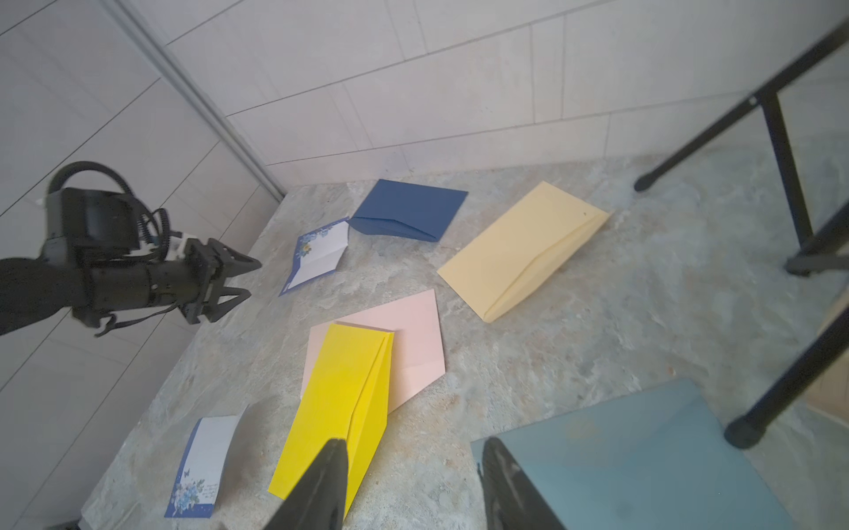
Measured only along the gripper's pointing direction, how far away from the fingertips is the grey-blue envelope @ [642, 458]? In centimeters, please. 12
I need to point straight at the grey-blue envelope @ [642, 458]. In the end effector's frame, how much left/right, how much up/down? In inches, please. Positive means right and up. 8, -7
